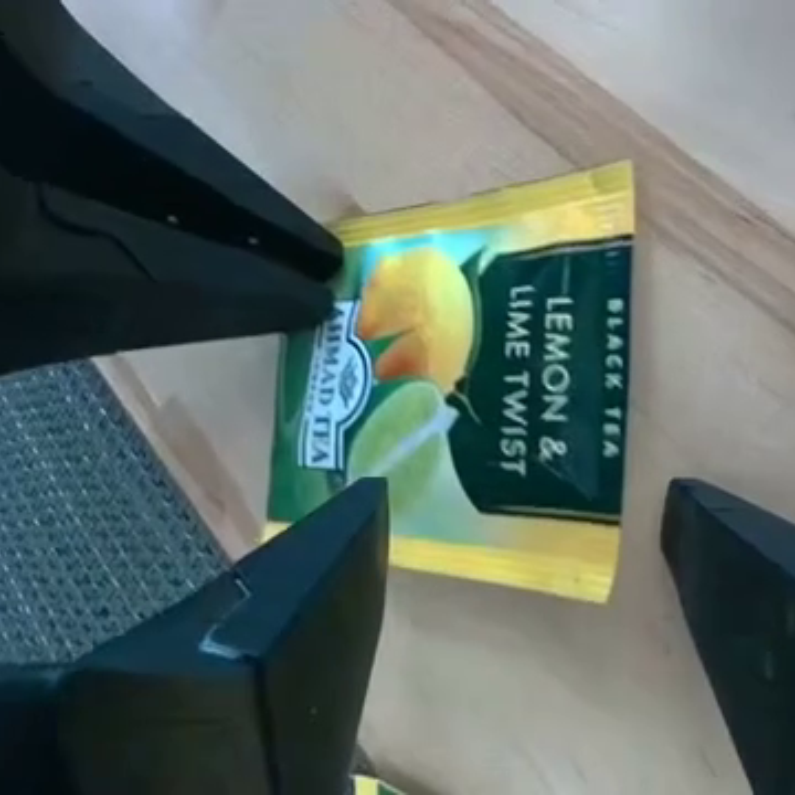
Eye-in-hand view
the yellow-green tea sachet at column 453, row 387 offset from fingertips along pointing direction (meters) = 0.025
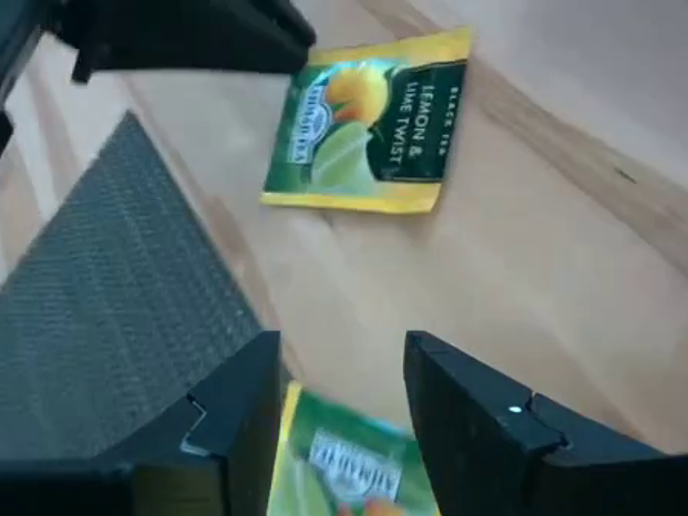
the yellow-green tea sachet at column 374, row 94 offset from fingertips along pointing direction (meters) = 0.102
